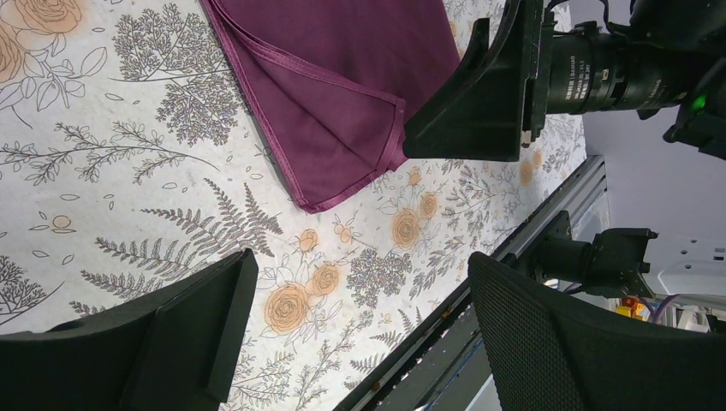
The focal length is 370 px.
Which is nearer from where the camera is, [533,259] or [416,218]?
[416,218]

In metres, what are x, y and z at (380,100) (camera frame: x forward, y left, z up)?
(0.345, -0.015, 0.102)

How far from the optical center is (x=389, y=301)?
1.220 feet

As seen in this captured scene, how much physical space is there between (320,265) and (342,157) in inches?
3.70

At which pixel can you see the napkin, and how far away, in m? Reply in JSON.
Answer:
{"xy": [334, 77], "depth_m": 0.311}

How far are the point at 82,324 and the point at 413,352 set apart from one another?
37.0cm

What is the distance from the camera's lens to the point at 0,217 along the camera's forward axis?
0.19m

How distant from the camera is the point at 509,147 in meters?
0.25

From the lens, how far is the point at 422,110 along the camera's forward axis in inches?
10.56

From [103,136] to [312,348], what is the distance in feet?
0.72

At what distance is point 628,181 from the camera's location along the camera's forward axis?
2.414ft

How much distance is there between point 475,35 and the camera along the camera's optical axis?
0.31 metres

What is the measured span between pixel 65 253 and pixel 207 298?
0.16m

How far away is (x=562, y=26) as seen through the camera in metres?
0.60

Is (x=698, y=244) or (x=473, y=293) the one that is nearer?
(x=473, y=293)

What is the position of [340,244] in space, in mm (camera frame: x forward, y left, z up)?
(328, 22, -31)

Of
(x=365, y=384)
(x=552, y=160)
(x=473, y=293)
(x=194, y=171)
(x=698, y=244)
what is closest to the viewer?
(x=473, y=293)

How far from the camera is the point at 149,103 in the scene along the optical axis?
0.23 m
